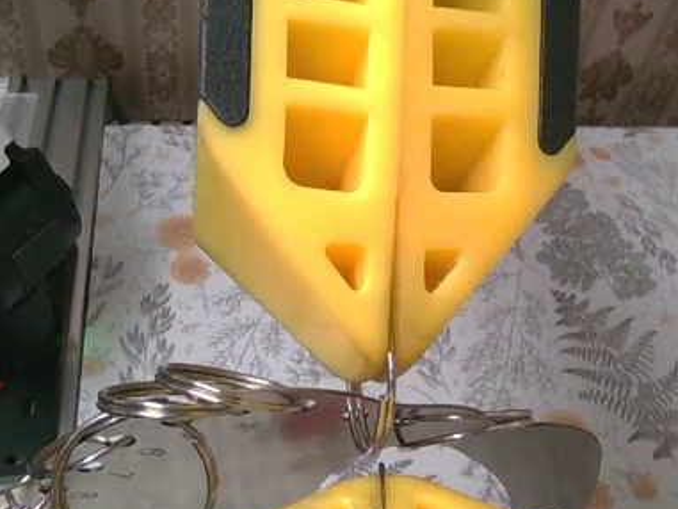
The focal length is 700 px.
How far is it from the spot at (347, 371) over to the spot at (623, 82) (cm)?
82 cm
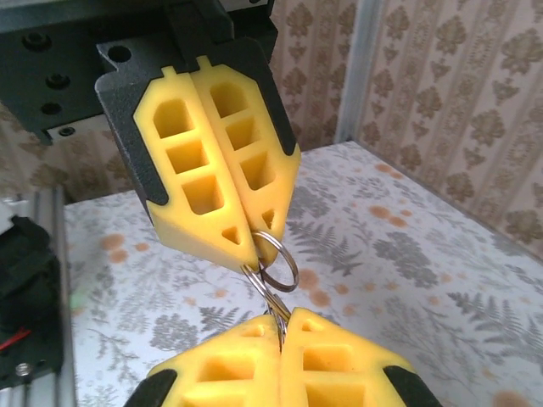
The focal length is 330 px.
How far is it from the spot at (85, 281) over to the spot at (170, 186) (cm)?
49 cm
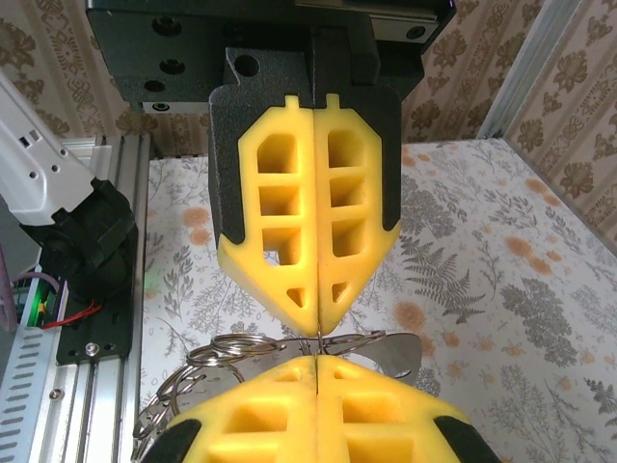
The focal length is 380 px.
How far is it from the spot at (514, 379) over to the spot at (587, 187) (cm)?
43 cm
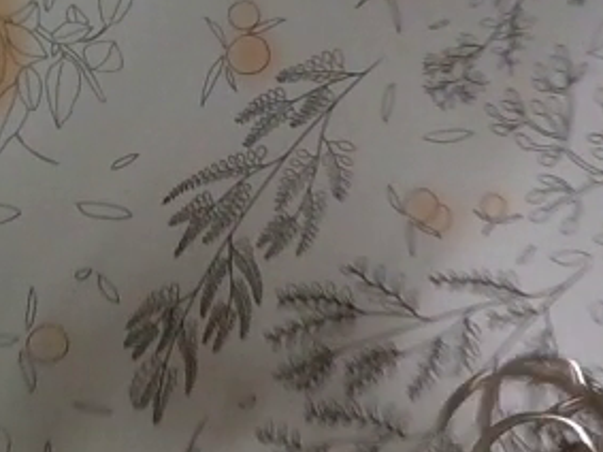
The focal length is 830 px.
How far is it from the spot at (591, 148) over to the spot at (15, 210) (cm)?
15 cm
